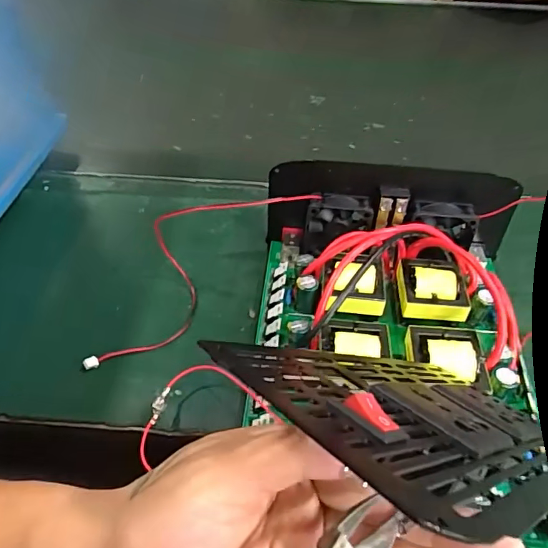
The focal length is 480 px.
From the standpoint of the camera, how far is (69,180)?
49.9cm

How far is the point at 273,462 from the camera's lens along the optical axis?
6.38 inches

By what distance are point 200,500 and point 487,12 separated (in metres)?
1.255

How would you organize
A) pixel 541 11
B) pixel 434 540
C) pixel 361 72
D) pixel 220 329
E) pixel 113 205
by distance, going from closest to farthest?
pixel 434 540, pixel 220 329, pixel 113 205, pixel 541 11, pixel 361 72

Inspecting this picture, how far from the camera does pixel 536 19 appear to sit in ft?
3.562

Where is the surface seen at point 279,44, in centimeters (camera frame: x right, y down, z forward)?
(1.5, -57.6, 121.4)

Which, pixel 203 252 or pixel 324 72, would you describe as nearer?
pixel 203 252

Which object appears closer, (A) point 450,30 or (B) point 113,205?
(B) point 113,205

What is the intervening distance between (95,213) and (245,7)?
0.915 metres

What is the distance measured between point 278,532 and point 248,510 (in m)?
0.032

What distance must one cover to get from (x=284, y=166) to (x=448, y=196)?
127 mm

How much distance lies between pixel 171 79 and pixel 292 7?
1.101 feet

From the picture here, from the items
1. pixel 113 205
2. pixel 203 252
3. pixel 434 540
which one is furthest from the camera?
pixel 113 205

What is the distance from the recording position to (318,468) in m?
0.160

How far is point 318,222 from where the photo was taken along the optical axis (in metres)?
0.385

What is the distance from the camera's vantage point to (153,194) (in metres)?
0.481

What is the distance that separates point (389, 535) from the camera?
0.166 m

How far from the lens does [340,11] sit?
113.3 cm

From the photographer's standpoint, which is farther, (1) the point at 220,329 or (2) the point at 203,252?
(2) the point at 203,252

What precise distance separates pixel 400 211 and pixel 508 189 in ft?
0.276

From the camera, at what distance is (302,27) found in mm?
1179

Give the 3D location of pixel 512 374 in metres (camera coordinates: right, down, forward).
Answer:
(0.146, 0.061, 0.297)

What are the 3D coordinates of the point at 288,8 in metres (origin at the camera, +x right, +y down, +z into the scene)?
(0.035, -0.628, 1.145)
